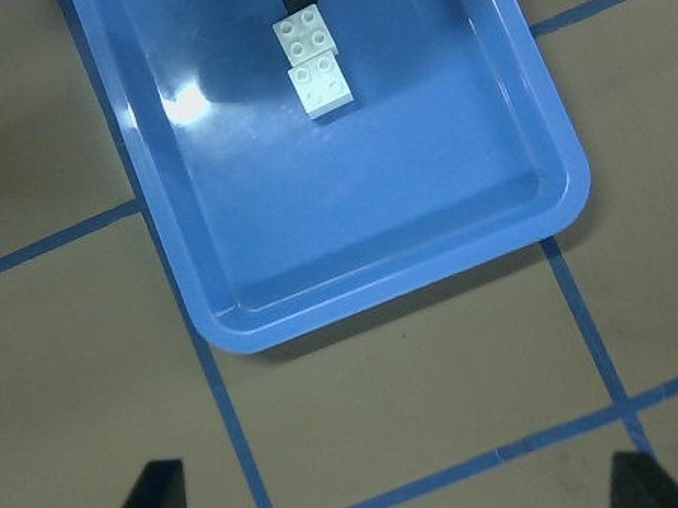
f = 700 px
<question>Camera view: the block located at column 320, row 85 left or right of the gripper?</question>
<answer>left</answer>
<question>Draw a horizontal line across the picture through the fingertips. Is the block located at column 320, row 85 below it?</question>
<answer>no</answer>
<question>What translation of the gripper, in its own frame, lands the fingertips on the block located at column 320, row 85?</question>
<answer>2.7 cm to the left, 11.2 cm up, 31.2 cm forward</answer>
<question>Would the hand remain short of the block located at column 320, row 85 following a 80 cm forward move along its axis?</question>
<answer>no</answer>
